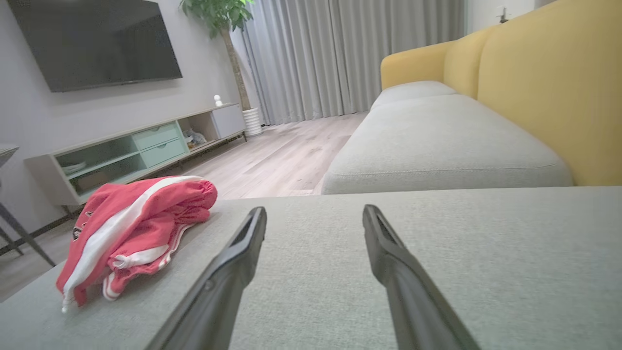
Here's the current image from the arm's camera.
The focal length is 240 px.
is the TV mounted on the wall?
Yes, it's on the wall.

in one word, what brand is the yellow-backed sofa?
Unknown

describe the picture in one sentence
A gripper's two dark fingers point over a grey cushioned surface with a crumpled red and white cloth item on it, in a living room with a yellow-backed sofa, grey curtains, a potted plant, a low cabinet and a TV.

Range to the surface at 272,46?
~11.6 ft

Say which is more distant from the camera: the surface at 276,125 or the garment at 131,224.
the surface at 276,125

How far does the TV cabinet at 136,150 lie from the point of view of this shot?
~6.2 ft

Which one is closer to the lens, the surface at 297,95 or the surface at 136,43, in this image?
the surface at 136,43

